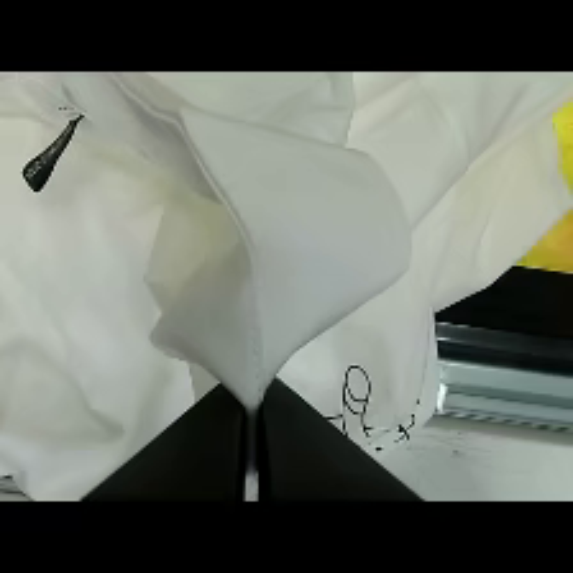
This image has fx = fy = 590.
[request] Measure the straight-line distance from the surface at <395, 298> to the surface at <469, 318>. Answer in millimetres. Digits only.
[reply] 74
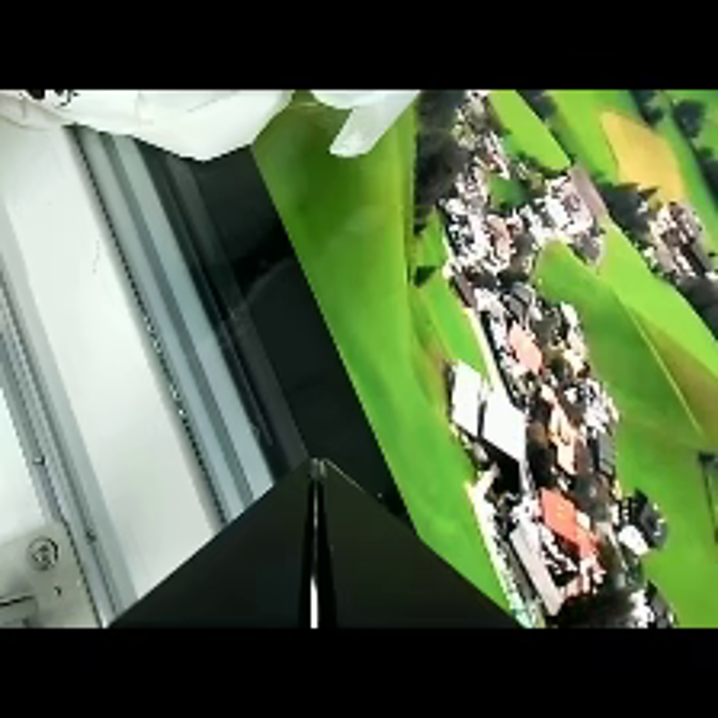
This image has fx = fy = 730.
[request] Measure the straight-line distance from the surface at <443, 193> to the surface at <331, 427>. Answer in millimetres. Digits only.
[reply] 148
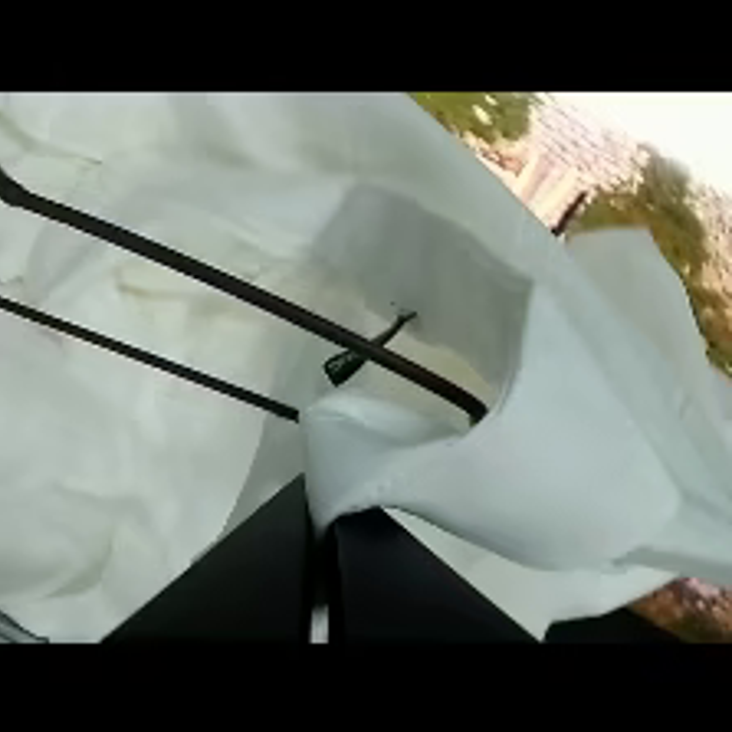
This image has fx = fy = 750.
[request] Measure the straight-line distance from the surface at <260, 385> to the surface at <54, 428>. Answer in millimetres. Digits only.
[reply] 124
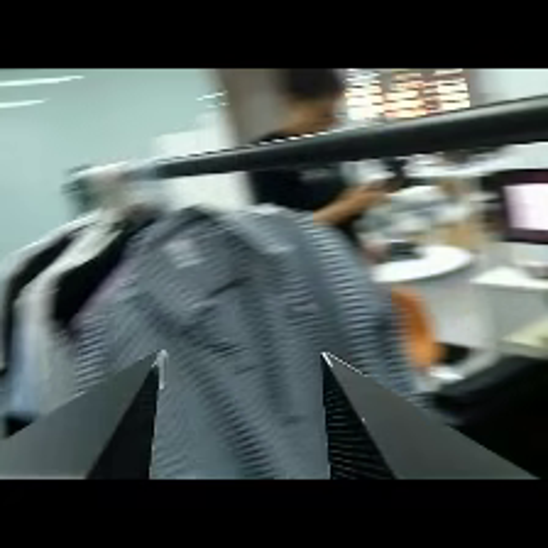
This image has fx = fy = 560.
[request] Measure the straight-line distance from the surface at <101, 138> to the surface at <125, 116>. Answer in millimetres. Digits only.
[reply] 247
